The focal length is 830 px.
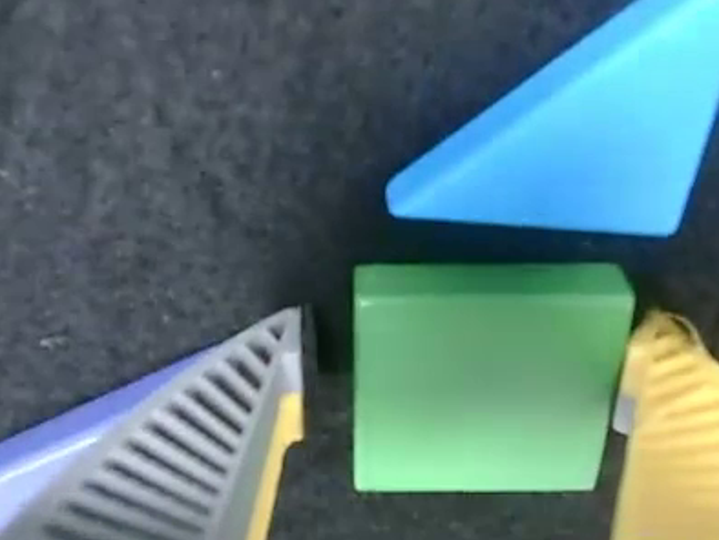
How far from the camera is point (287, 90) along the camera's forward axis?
8.6 cm

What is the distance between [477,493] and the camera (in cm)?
12.5

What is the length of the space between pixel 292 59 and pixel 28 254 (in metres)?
0.041

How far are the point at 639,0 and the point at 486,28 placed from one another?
1.6cm

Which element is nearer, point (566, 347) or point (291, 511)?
point (566, 347)

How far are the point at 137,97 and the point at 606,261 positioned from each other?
2.35 inches

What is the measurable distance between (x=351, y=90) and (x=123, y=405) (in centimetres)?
5.6

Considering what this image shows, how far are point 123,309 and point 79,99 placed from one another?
28 millimetres

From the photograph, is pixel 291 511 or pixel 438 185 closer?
pixel 438 185

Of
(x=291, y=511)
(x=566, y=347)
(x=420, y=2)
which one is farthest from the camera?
(x=291, y=511)

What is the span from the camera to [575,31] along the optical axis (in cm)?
8.3

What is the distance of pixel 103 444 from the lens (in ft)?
0.311

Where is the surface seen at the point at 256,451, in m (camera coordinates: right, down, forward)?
(-0.012, 0.021, 0.100)

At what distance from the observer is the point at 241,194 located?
0.094 metres

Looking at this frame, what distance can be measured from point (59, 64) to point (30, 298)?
0.032m

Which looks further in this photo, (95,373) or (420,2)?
(95,373)

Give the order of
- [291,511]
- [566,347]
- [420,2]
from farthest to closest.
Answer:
[291,511] > [566,347] > [420,2]

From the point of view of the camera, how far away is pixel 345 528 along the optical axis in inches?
5.14

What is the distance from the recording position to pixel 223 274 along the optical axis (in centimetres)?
10.1

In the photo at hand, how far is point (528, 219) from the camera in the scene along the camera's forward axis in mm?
97

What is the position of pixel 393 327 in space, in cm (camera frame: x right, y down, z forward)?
(0.4, 0.7, 10.2)

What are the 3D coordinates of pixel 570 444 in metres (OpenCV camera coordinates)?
(0.028, 0.023, 0.113)

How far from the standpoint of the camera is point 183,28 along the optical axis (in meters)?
0.082
